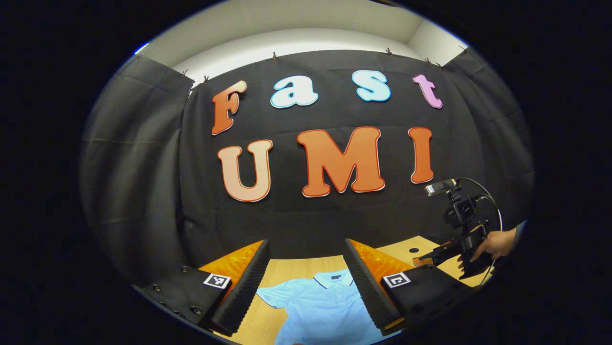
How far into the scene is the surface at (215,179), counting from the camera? 30 in
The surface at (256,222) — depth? 29 in
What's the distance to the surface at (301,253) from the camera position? 28 in
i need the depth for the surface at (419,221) 25 in
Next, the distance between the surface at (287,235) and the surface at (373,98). 35 in
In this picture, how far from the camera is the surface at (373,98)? 25 in
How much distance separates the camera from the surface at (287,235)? 28 in
